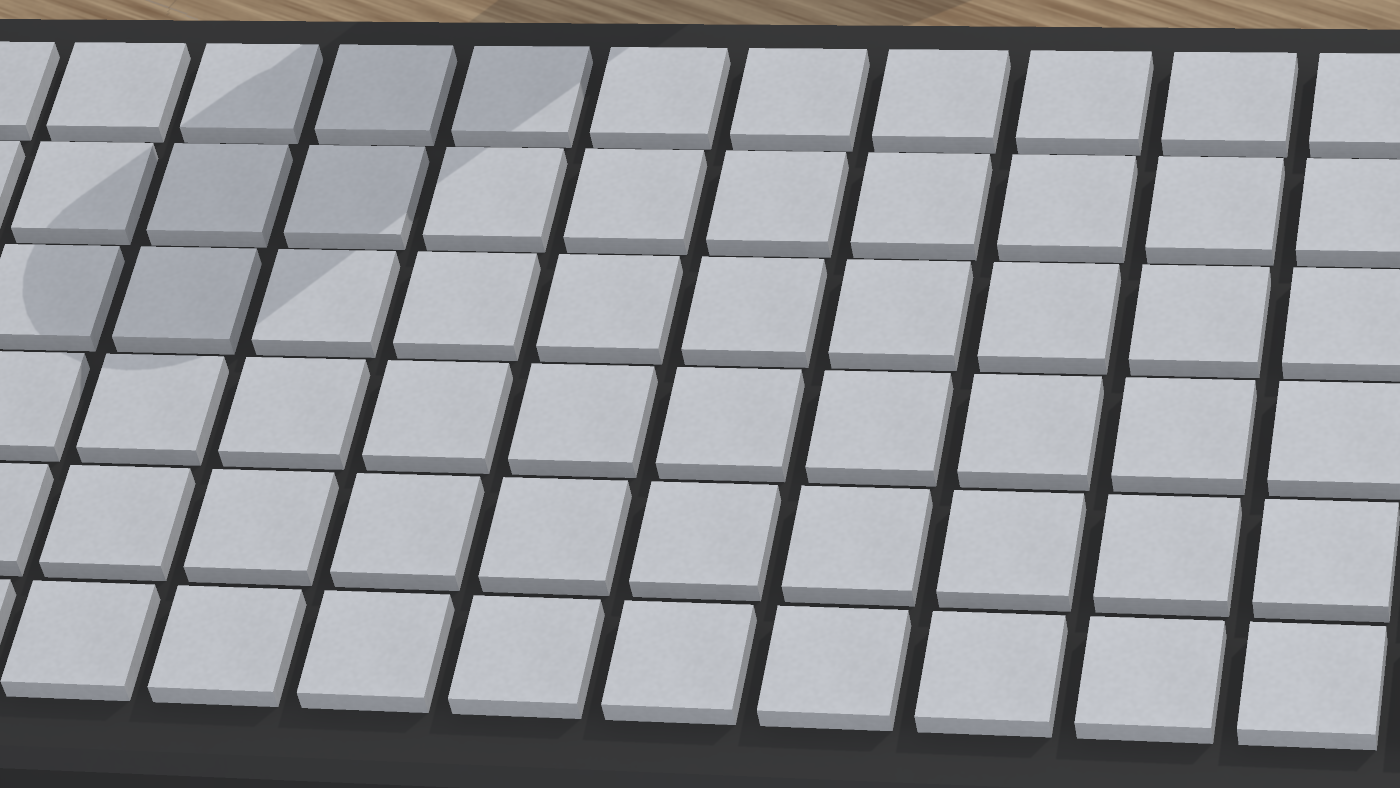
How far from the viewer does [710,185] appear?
26.07 inches

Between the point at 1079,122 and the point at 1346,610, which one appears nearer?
the point at 1346,610

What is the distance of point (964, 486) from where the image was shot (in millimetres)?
621

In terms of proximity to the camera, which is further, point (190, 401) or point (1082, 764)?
point (190, 401)

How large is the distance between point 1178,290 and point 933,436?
0.123 ft

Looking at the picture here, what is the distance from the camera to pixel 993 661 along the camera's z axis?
59.8 cm

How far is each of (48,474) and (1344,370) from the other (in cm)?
16.4

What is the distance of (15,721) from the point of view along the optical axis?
61.9cm

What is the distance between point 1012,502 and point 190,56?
0.483 ft

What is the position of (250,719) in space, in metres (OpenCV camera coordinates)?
(-0.055, 0.040, 0.613)

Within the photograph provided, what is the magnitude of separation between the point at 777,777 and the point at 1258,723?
5.7cm

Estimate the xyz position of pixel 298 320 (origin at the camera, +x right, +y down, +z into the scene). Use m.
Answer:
(-0.052, -0.009, 0.653)

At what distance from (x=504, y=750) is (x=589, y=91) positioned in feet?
0.365

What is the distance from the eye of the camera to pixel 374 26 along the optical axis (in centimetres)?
69.2

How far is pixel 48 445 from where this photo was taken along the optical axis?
645 mm

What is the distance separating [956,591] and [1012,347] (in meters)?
0.039

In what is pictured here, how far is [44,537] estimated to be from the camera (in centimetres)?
63.9

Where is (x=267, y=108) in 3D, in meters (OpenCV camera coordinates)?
(-0.058, -0.038, 0.680)

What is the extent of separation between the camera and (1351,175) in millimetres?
641

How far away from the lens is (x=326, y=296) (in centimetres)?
65.5
